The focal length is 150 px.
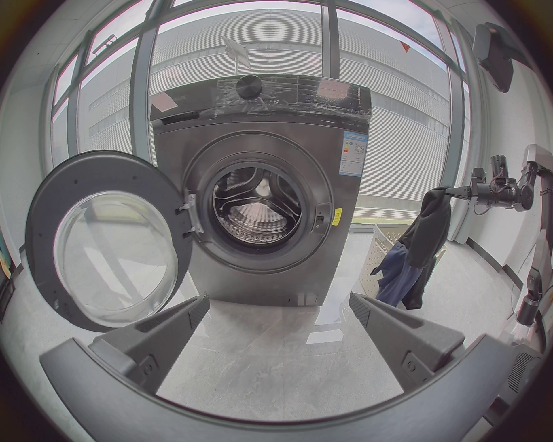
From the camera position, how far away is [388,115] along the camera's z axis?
2.870ft

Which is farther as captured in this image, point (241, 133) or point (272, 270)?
point (272, 270)

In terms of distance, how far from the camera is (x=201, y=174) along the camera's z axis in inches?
14.92

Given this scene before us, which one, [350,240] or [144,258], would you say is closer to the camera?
[144,258]

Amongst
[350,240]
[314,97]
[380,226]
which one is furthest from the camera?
[350,240]

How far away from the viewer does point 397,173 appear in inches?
43.29

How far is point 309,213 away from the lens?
16.53 inches

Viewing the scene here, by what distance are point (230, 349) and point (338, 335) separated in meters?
0.445

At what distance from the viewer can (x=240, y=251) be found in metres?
0.500

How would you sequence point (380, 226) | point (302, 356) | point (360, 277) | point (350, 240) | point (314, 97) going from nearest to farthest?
point (314, 97)
point (302, 356)
point (380, 226)
point (360, 277)
point (350, 240)

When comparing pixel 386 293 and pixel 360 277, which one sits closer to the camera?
pixel 386 293

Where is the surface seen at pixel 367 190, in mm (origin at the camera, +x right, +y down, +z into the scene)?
(820, -275, 1186)

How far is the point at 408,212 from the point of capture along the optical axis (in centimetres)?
128.4

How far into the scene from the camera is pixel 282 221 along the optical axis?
761 mm

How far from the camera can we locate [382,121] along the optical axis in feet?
2.963

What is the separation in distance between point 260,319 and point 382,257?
607 mm

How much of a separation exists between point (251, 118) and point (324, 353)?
80.6cm

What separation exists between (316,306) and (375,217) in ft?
3.688

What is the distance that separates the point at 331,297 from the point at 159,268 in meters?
0.751

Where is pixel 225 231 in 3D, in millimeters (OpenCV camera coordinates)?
(-184, 40, 528)

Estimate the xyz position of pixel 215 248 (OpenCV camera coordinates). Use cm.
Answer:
(-20.9, 9.6, 49.8)

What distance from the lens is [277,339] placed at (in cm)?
50.7

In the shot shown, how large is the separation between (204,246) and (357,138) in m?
0.572
